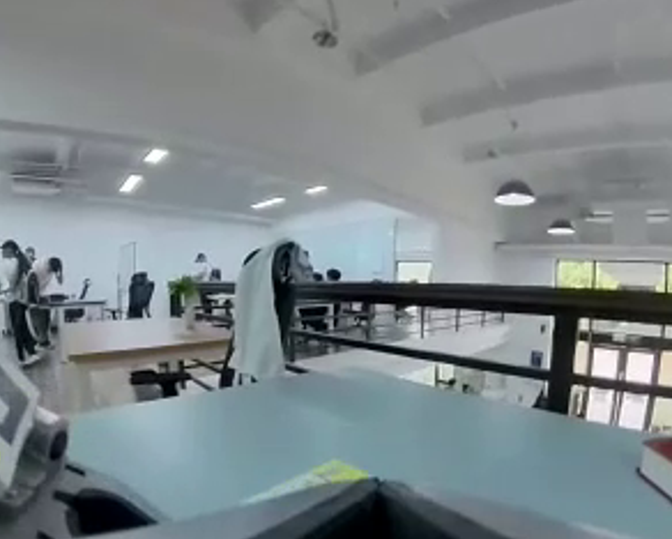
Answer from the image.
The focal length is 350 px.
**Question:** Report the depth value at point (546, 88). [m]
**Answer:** 3.644 m, roughly.

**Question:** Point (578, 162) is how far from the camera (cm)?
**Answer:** It's 480.8 cm away.

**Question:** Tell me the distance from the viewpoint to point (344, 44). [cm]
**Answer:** The depth is 357.0 cm.

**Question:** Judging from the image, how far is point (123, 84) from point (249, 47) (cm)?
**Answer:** 123.0 cm or so.

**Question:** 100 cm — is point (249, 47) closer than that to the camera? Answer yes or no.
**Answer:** No.

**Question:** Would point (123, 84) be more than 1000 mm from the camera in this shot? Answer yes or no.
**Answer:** Yes.

